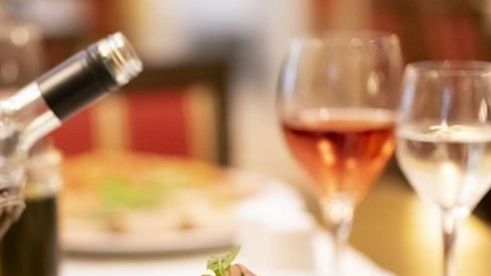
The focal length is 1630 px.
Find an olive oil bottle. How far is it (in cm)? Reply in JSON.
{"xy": [33, 240], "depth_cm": 124.3}
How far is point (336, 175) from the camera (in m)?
1.245
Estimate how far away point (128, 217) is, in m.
1.465
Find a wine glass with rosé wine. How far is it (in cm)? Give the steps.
Location: (340, 117)
Opposite edges: (335, 271), (342, 34)
Span in pixels = sqrt((342 - 335)**2 + (271 - 34)**2) = 237 px
Actual span ~ 18.0 cm
Depth = focal length * actual span / span in pixels = 1630 * 18.0 / 237 = 123.8 cm
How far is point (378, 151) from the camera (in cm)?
122.9
